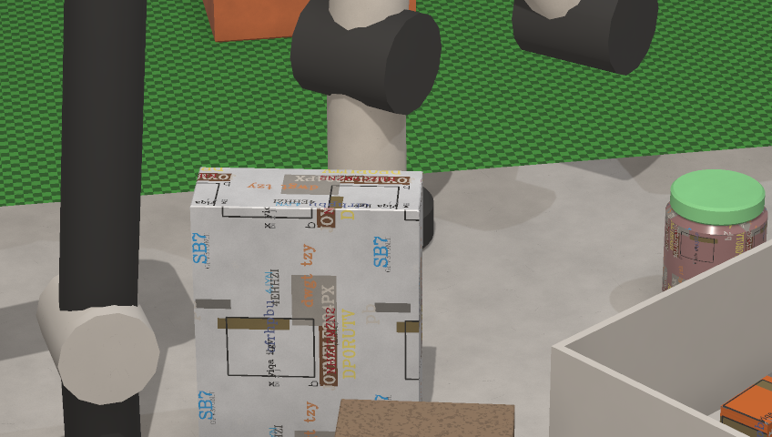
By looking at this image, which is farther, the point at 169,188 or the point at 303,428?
the point at 169,188

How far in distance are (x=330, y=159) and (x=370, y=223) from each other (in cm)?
34.8

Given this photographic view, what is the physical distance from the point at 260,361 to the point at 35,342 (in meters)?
0.251

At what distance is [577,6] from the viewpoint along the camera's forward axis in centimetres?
221.7

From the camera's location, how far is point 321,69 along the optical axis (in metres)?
2.188

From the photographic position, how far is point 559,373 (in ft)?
6.146

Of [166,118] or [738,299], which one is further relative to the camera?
[166,118]

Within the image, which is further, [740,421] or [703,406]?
[703,406]

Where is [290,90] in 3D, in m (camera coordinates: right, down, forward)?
(-0.154, -0.207, 4.509)

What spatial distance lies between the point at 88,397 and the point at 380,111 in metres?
0.466

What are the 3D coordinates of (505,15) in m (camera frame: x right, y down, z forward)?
(0.205, -0.347, 4.788)

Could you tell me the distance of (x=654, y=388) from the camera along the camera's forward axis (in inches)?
77.12

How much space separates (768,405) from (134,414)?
423 millimetres

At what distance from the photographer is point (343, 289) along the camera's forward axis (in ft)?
6.297

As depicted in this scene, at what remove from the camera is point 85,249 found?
1794mm

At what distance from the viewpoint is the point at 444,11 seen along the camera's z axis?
480.7cm

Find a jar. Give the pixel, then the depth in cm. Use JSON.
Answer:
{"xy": [710, 222], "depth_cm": 211.7}

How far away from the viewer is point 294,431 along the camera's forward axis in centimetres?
197.2
